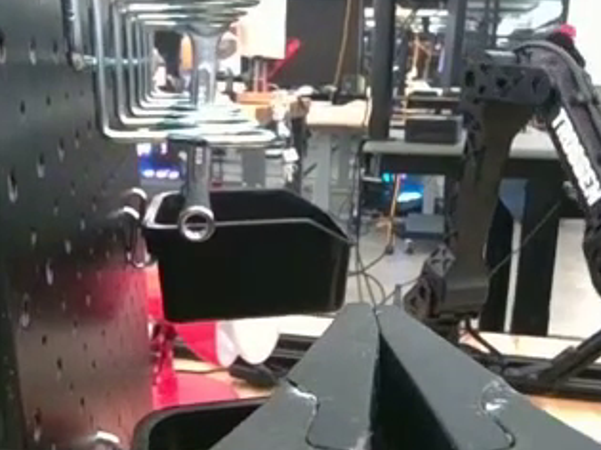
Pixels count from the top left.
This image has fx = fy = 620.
estimated depth of the spot at (x=258, y=94): 2.72 meters.
the spot at (x=390, y=138) depth estimate: 1.43 meters.
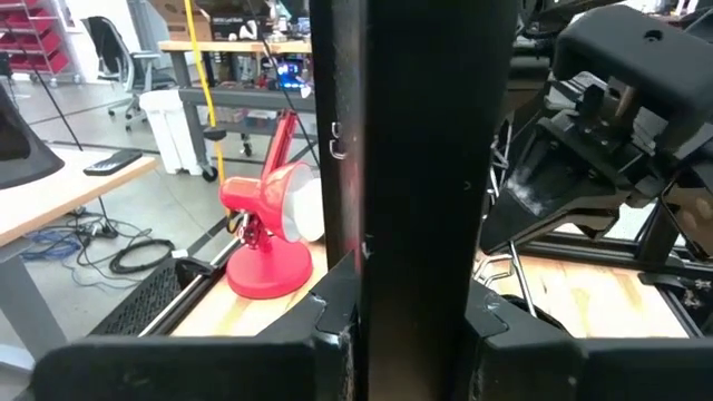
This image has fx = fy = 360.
estimated depth of the spot at (x=335, y=295): 0.07 meters.
the spot at (x=668, y=89) depth estimate: 0.16 meters.
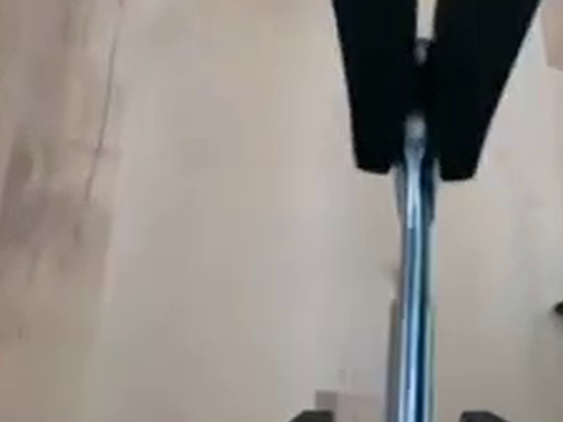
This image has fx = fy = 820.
estimated depth of the spot at (x=207, y=212): 0.36 meters.
the spot at (x=240, y=244) depth estimate: 0.35 meters.
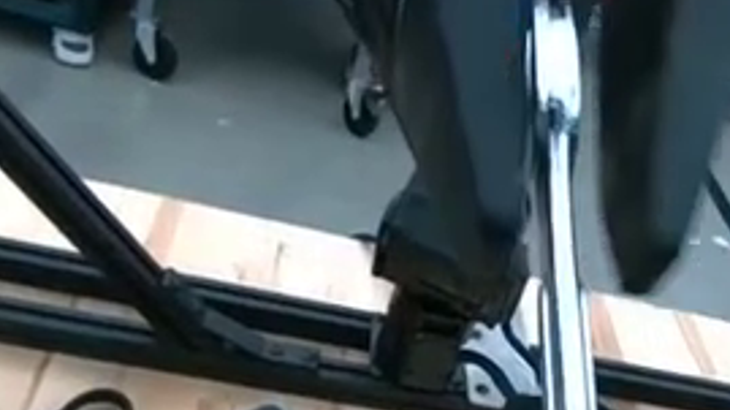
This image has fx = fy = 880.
estimated depth of the spot at (x=6, y=196): 0.65 meters.
the spot at (x=720, y=302) depth estimate: 2.26 meters.
